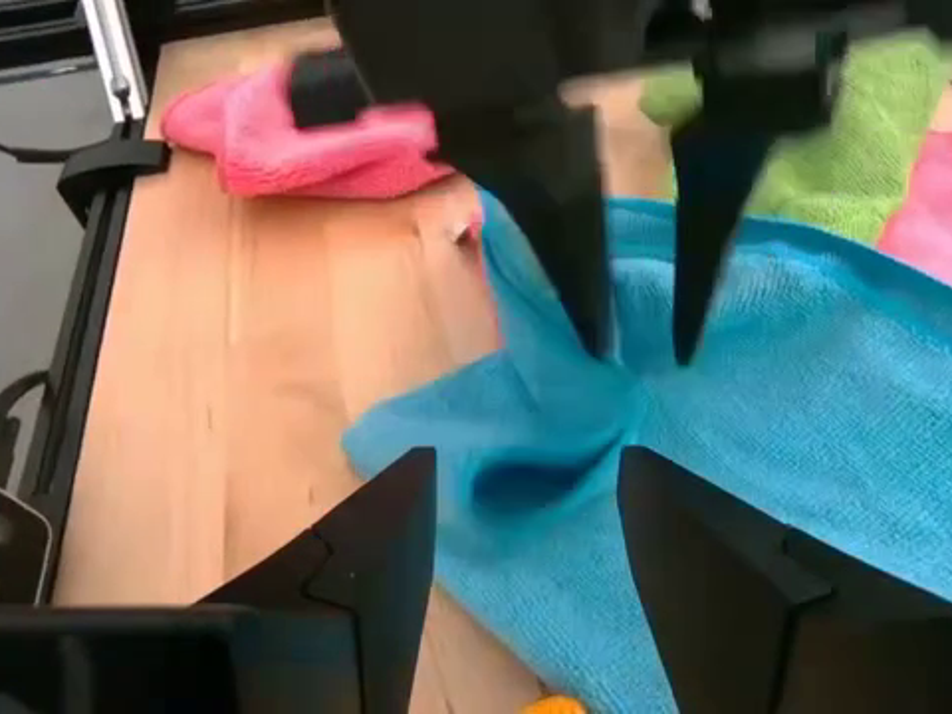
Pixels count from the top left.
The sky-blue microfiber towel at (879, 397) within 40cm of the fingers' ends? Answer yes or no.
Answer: yes
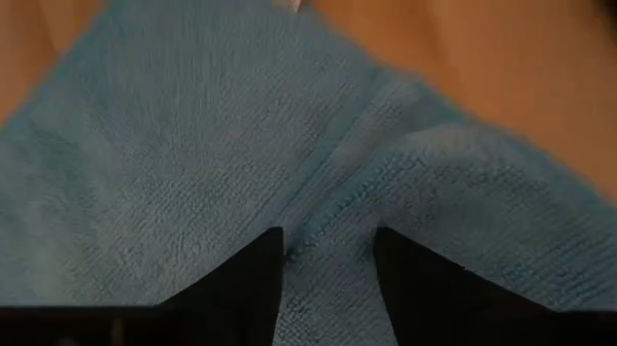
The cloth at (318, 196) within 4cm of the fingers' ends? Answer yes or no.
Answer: yes
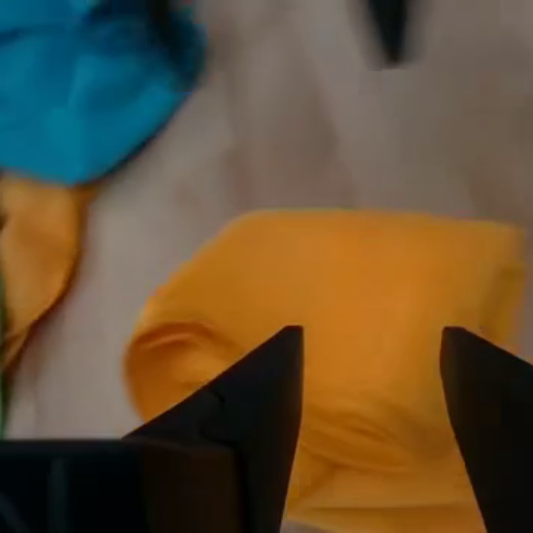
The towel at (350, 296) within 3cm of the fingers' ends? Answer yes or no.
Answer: no
